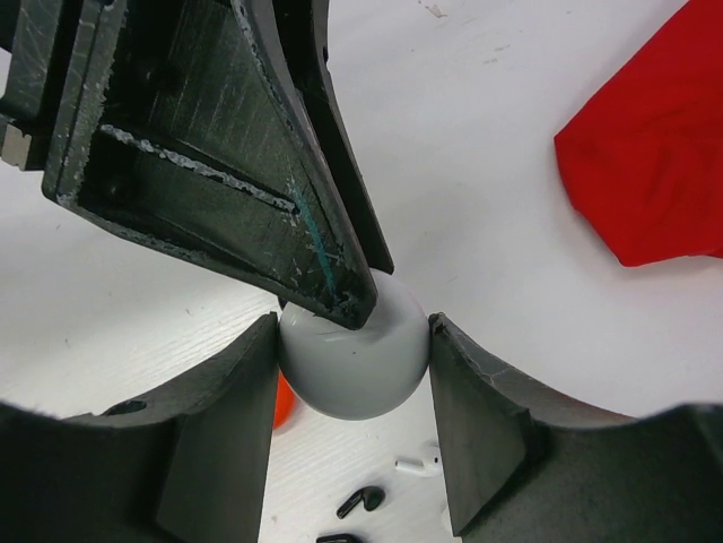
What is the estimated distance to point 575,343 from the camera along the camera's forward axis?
0.29 meters

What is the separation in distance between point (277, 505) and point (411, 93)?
0.31 m

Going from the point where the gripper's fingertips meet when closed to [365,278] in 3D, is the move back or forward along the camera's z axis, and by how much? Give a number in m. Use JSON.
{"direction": "back", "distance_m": 0.032}

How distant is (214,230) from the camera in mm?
116

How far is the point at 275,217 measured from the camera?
0.11 metres

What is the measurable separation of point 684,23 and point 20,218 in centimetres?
51.4

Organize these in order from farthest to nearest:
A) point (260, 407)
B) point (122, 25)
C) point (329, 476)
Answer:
point (329, 476) → point (260, 407) → point (122, 25)

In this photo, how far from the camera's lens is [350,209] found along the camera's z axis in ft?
0.47

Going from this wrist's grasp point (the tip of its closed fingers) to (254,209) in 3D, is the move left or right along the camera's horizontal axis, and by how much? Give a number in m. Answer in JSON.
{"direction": "left", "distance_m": 0.026}

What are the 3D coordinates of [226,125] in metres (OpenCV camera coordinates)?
(-0.033, -0.036, 0.108)

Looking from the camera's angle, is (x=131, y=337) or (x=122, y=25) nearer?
(x=122, y=25)

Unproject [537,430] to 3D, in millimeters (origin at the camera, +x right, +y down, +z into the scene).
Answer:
(24, 22, 60)

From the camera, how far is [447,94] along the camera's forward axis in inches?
13.67

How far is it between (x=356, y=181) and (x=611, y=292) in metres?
0.23

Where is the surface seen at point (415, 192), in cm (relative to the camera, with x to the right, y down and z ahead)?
(4.0, -5.9, 32.6)

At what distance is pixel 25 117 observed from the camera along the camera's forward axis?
0.10 metres

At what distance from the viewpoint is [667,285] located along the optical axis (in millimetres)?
295

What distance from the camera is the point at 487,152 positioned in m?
0.33

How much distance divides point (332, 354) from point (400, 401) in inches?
1.09

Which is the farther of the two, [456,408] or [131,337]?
[131,337]

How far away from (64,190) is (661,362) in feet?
1.07

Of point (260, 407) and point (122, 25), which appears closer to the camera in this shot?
point (122, 25)

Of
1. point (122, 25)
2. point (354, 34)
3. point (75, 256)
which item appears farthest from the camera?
point (354, 34)

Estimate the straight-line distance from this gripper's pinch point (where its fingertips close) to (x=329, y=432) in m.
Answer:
0.16

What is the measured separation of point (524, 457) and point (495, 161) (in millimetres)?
296

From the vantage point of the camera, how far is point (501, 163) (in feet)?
1.08

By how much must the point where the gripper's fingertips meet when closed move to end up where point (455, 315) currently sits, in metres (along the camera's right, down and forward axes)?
(0.066, 0.012, 0.150)
